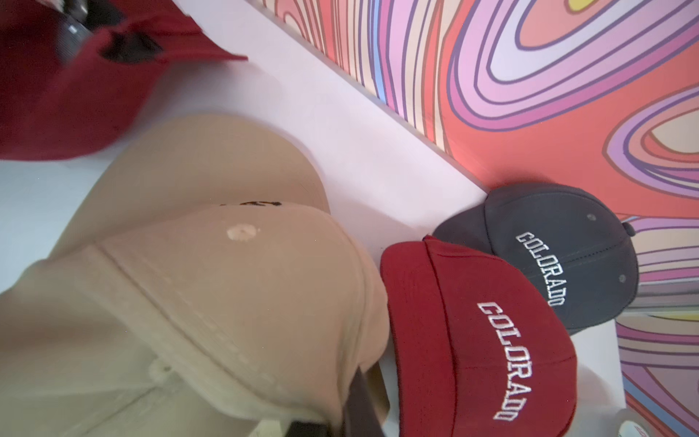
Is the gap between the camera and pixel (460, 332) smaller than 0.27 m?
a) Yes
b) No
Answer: a)
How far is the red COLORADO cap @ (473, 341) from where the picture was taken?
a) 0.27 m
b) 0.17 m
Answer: b)
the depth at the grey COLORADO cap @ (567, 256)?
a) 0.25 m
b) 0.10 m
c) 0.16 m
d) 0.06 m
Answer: a)
